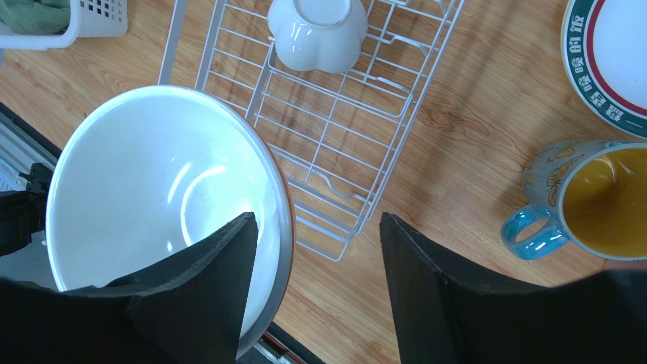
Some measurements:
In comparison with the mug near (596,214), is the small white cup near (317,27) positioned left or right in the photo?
left
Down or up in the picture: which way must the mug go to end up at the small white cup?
up
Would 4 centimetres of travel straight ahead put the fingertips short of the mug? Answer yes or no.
yes
